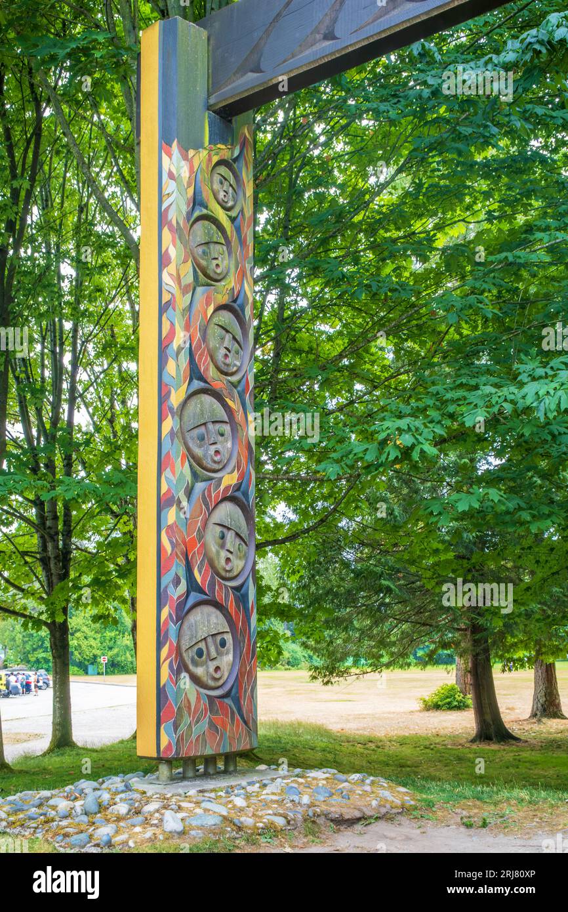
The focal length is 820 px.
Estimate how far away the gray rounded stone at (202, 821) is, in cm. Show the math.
Edges: (187, 820), (222, 821)
True span ≈ 25.2 cm
Span in the image = √((222 - 187)² + (821 - 820)²) = 35 px
Depth = focal length × true span / span in the image = 820 × 25.2 / 35 = 590.4 cm
